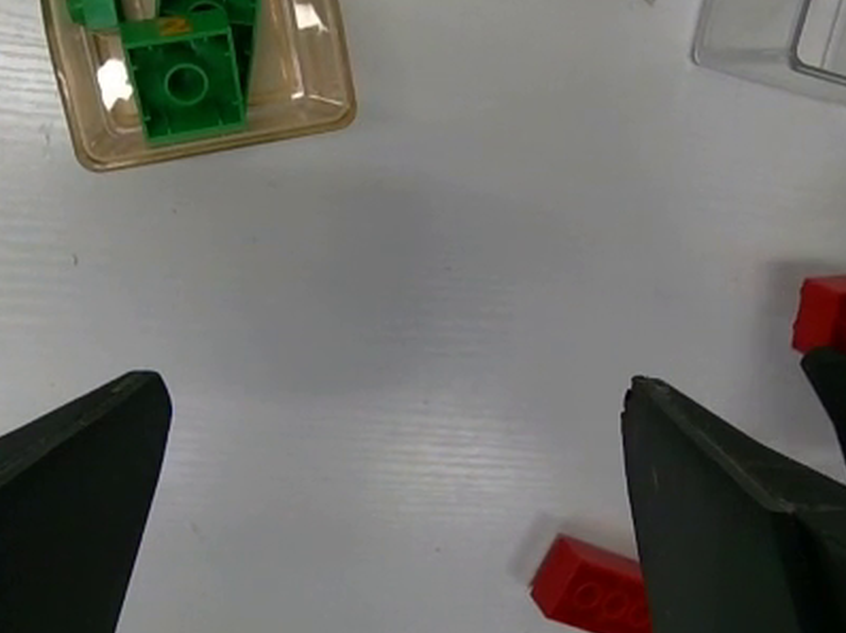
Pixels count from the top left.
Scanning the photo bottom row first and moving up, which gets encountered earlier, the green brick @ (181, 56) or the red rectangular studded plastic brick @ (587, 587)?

The red rectangular studded plastic brick.

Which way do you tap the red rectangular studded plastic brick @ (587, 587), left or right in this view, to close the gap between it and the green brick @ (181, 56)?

Left.

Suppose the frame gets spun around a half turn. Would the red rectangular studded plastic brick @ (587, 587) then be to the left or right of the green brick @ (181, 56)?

Left.

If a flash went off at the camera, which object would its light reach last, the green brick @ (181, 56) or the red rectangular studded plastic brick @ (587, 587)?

The red rectangular studded plastic brick.

